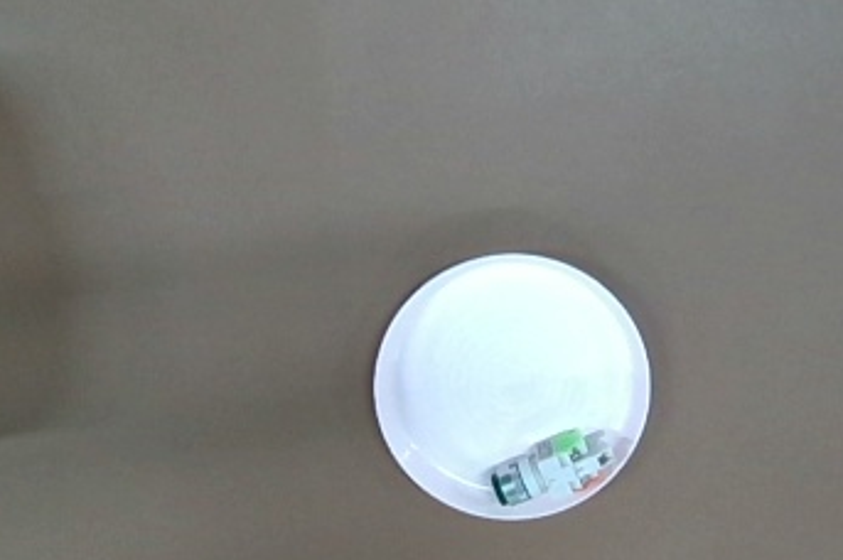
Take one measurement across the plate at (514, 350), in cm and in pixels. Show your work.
True span ≈ 18.4 cm
Edge pixels: (417, 483), (608, 292)
Span in the image = √((608 − 417)² + (483 − 292)²) = 270 px
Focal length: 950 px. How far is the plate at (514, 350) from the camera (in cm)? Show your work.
Distance from the camera = focal length × true span / span in the image = 950 × 18.4 / 270 = 64.7 cm
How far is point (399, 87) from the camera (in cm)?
61.8
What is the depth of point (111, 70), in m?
0.615
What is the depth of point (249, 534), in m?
0.671
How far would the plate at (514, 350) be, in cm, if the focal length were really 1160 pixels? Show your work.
Distance from the camera = focal length × true span / span in the image = 1160 × 18.4 / 270 = 79.1 cm
